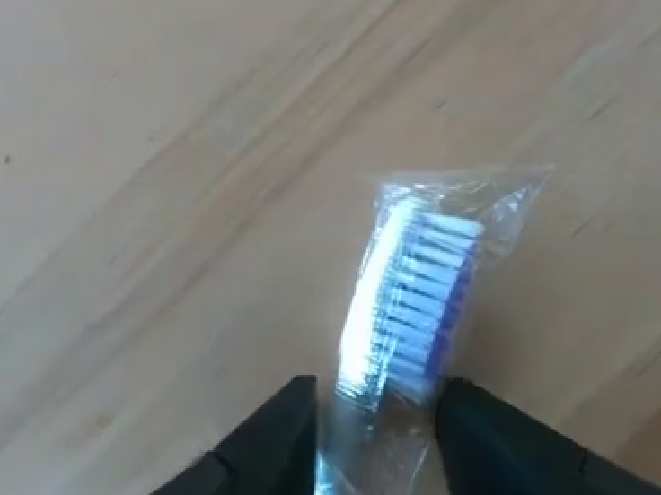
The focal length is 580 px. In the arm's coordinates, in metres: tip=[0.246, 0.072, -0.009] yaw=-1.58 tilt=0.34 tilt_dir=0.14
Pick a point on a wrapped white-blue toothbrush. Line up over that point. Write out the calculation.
Wrapped white-blue toothbrush: pixel (419, 287)
Going straight down, the gripper lands at: (377, 409)
Error right in the image ≈ 0.006 m
Error up in the image ≈ 0.022 m
Image right, in the arm's axes = (cos(yaw), sin(yaw)) = (cos(-1.58), sin(-1.58)) = (-0.009, -1.000)
Image up, in the arm's axes = (-sin(yaw), cos(yaw)) = (1.000, -0.009)
Move = error right · image right + error up · image up = 0.006 · (-0.009, -1.000) + 0.022 · (1.000, -0.009) = (0.022, -0.006) m
Target = tip + move = (0.246, 0.072) + (0.022, -0.006) = (0.268, 0.066) m
Length of the move = √(0.022² + (-0.006)²) = 0.023 m
Already lined up (within 0.02 m)? 0.023 ≥ 0.02, so no
